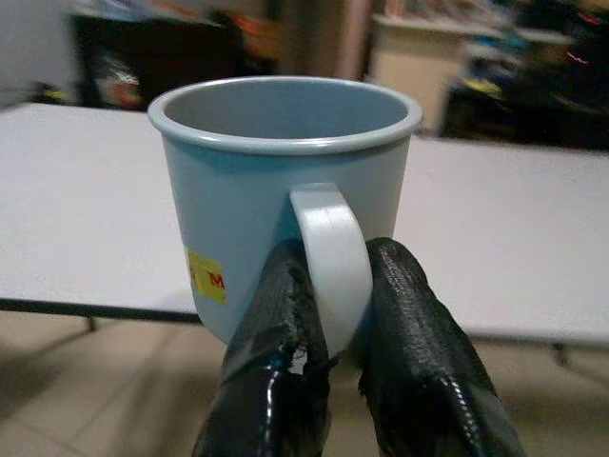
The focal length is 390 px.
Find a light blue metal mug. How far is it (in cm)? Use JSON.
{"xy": [278, 159], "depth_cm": 9.0}
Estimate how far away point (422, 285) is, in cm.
7.1
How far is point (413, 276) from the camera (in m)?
0.072
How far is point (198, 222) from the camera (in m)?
0.111
